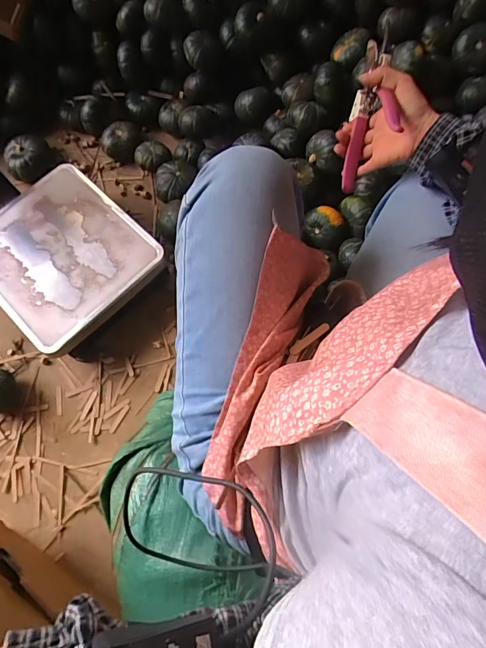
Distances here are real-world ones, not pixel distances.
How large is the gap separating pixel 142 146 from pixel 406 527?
3.043 ft

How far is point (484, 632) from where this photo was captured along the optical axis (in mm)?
113

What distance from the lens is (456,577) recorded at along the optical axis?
126mm

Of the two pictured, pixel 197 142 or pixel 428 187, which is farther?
pixel 197 142

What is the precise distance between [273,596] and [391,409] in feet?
0.57

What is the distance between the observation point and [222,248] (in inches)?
17.33

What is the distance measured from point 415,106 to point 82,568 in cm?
83.5

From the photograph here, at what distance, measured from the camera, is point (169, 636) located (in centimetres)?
23.1

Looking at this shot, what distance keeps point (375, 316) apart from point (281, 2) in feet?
2.66

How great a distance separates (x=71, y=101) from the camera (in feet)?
3.15

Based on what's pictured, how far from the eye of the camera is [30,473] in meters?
0.76

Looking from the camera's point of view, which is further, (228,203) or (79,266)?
(79,266)

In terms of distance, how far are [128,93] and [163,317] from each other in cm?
52.5

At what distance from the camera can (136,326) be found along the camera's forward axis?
2.781 feet

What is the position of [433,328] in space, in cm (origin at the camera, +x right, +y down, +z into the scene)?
(10.7, 0.2, 23.6)

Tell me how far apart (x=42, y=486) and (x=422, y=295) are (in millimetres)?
741

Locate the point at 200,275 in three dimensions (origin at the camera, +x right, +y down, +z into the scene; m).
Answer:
(-0.046, -0.053, 0.455)

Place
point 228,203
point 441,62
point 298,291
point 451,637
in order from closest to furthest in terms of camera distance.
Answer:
point 451,637 → point 228,203 → point 298,291 → point 441,62

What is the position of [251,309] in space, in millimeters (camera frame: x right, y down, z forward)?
(9, -15, 446)

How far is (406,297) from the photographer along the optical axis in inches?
11.35

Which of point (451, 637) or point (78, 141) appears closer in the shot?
point (451, 637)

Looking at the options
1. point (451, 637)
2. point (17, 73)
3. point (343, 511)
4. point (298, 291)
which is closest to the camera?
point (451, 637)

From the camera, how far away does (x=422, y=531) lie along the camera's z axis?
15.0cm
